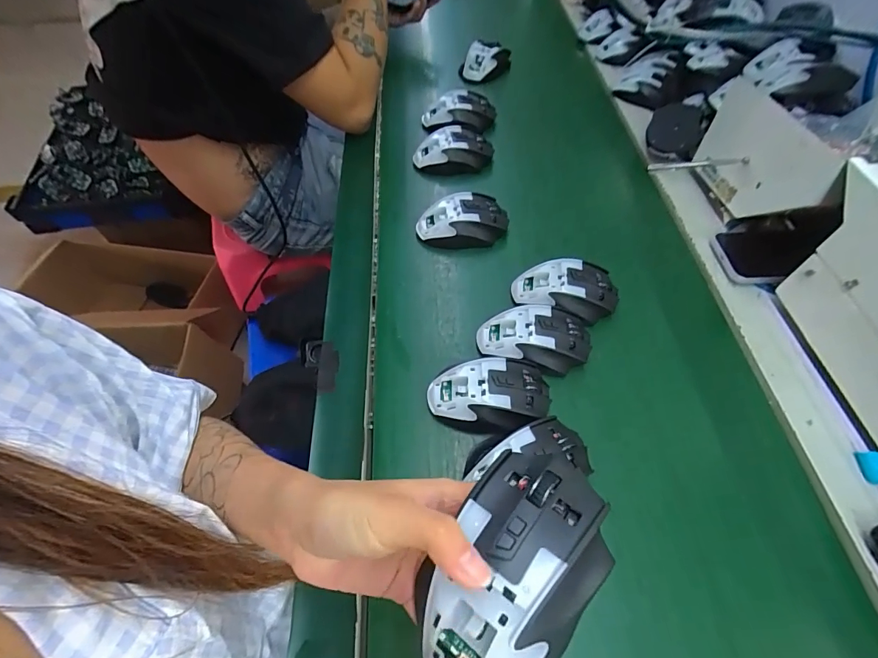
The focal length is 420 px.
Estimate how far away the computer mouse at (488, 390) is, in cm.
40.2
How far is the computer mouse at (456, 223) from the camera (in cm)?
54.3
